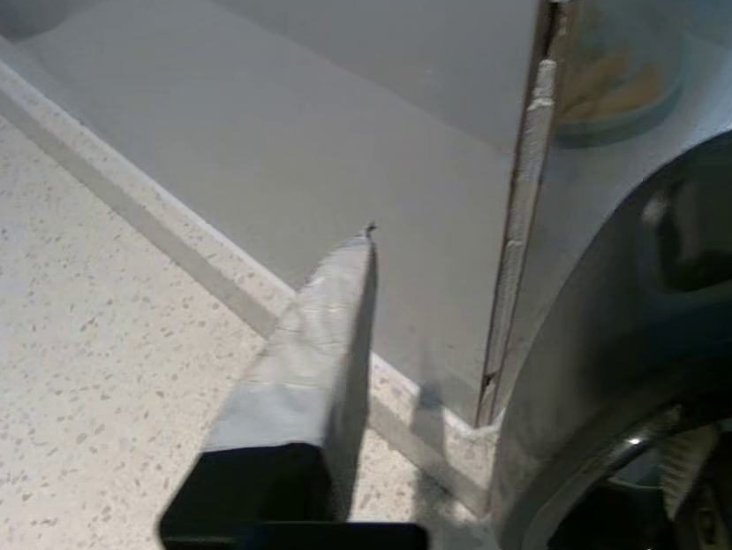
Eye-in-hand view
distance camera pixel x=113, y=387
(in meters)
0.301
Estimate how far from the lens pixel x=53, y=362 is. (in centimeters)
31.3
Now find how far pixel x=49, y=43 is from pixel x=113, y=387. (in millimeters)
170
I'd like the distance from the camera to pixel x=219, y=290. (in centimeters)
31.4
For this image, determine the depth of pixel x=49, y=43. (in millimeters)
300
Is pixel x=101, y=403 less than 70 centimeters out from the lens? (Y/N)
Y.
